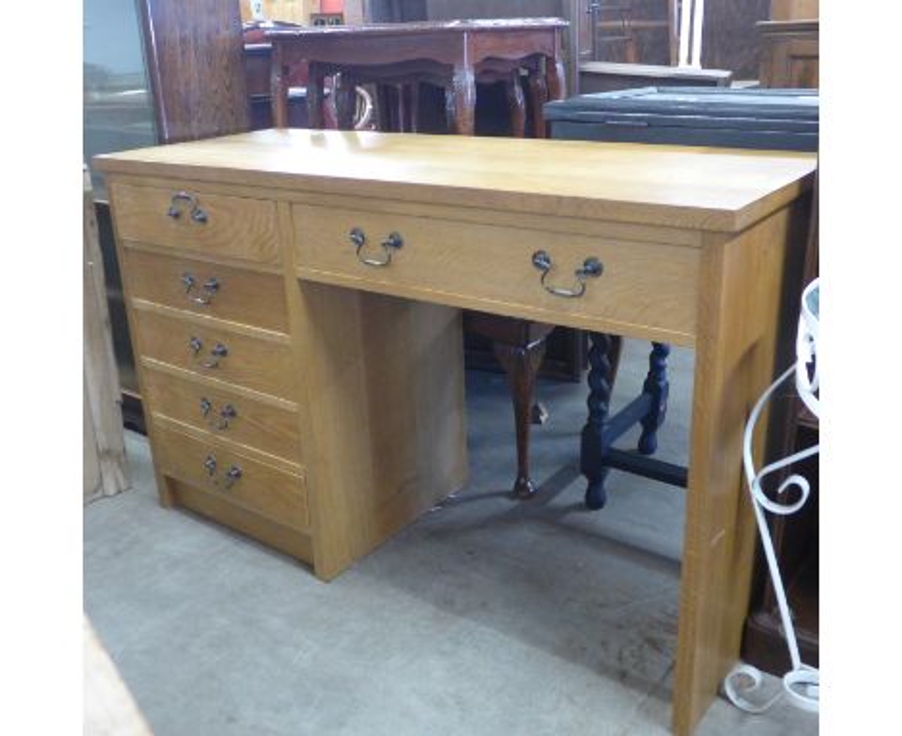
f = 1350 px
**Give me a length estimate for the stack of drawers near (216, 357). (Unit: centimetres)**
65.8cm

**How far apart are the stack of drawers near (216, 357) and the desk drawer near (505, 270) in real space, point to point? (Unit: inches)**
27.2in

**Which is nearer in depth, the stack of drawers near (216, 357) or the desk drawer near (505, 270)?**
the desk drawer

